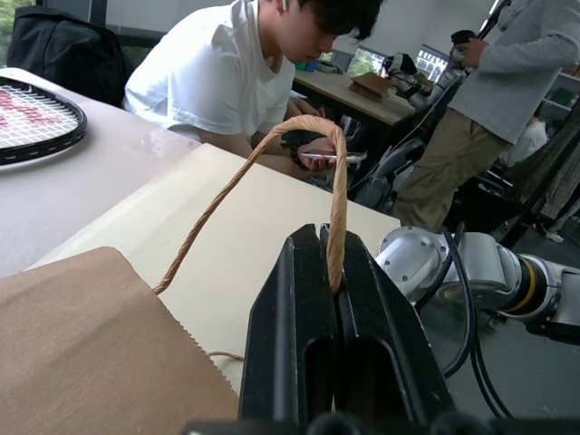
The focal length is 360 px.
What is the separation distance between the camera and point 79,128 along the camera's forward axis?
0.490m

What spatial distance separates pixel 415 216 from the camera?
60.40 inches

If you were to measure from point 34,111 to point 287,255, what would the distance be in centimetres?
58.2

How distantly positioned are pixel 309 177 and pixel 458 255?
66.1cm

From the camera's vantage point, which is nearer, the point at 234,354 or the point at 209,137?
the point at 234,354

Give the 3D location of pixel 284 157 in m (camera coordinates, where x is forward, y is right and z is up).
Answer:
(0.917, -0.013, 0.160)

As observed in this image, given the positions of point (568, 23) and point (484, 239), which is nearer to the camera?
point (484, 239)

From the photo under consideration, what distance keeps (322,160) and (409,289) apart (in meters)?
0.572

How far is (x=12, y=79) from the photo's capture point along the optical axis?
0.546 meters

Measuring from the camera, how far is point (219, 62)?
0.719 metres

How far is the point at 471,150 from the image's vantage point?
4.418 feet

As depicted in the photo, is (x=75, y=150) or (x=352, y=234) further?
(x=75, y=150)

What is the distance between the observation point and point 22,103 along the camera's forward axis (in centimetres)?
50.8

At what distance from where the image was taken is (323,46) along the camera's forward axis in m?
0.762

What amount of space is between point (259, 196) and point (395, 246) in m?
0.284

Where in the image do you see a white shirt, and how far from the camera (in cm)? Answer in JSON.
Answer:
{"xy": [227, 76], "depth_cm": 73.6}

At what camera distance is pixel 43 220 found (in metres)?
0.352

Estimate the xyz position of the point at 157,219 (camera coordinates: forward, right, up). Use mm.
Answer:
(415, -154, -1)
